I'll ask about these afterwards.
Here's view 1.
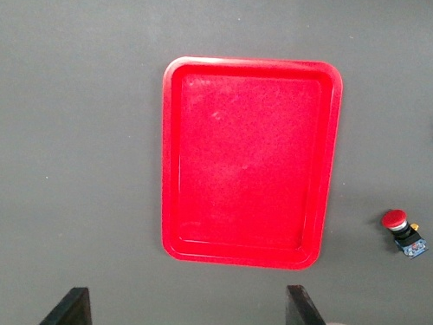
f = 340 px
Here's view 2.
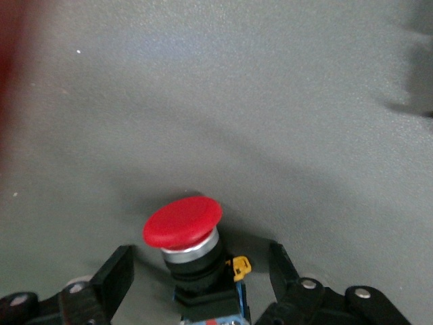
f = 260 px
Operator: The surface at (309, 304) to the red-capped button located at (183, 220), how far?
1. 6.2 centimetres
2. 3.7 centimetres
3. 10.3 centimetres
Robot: 1.
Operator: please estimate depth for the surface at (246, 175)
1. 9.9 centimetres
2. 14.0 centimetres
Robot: 2.
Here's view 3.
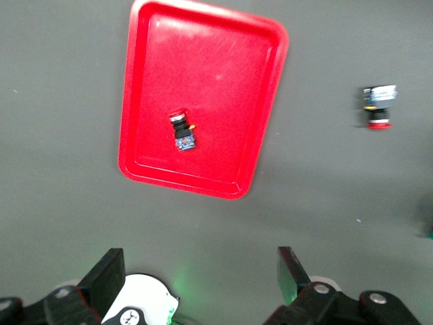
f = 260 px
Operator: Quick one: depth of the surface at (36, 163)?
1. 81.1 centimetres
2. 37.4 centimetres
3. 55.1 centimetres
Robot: 3.
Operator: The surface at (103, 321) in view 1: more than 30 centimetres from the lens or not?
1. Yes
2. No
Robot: 1.
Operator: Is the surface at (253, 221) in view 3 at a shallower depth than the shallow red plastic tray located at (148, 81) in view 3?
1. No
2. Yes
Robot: 1.
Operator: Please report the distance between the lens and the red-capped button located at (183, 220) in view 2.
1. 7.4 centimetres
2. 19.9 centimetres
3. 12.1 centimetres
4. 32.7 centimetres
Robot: 3.
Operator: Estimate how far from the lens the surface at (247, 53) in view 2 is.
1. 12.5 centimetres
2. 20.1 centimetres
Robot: 1.
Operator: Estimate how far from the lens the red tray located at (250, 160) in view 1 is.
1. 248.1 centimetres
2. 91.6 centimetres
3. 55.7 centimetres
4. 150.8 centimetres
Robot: 3.
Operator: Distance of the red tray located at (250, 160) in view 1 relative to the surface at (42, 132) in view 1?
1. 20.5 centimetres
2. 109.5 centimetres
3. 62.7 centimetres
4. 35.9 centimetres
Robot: 4.
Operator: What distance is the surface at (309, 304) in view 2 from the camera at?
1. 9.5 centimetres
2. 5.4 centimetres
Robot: 1.
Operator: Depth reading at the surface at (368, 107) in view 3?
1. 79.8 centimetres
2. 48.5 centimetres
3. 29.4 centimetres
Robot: 2.
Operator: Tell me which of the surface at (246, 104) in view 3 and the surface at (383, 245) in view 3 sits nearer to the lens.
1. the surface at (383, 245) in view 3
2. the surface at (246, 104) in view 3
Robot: 2.
